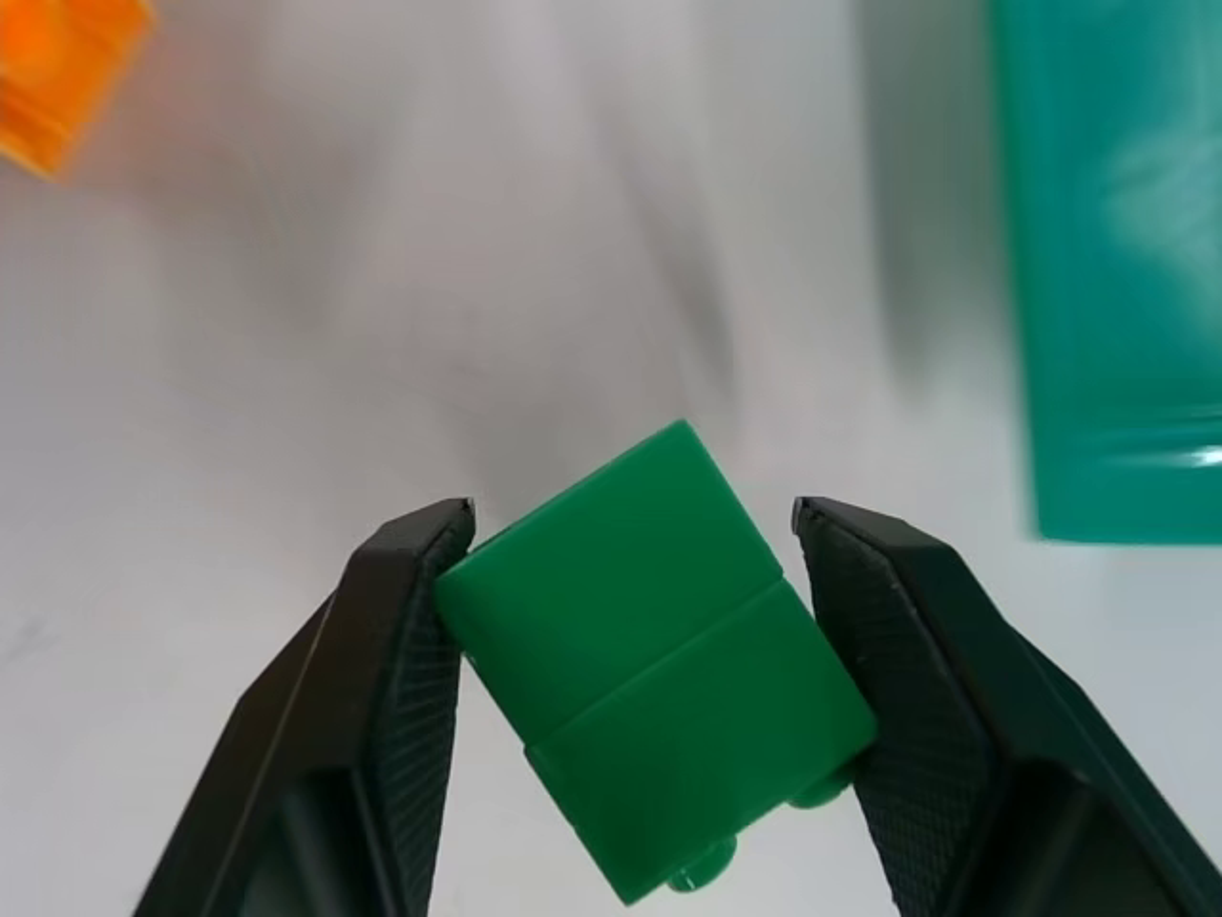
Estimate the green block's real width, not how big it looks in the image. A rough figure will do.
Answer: The width across the green block works out to 3cm.
